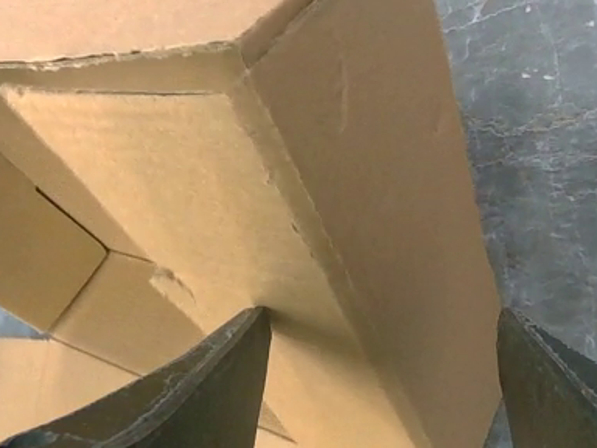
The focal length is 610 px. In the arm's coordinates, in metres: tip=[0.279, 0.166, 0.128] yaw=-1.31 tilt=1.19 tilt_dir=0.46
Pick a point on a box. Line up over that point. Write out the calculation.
Box: pixel (212, 128)
Spot straight below the gripper: (382, 323)
Gap right in the picture: about -0.001 m
Gap up in the picture: about 0.025 m
Picture right, in the arm's axes = (cos(yaw), sin(yaw)) = (cos(-1.31), sin(-1.31)) = (0.258, -0.966)
Picture up, in the arm's axes = (-sin(yaw), cos(yaw)) = (0.966, 0.258)
Move = gap right * picture right + gap up * picture up = -0.001 * (0.258, -0.966) + 0.025 * (0.966, 0.258) = (0.024, 0.007) m
Goal = tip + move = (0.279, 0.166) + (0.024, 0.007) = (0.303, 0.173) m
Distance to move = sqrt(0.024^2 + 0.007^2) = 0.025 m
Lined up before moving (within 0.02 m)? 0.025 >= 0.02, so no
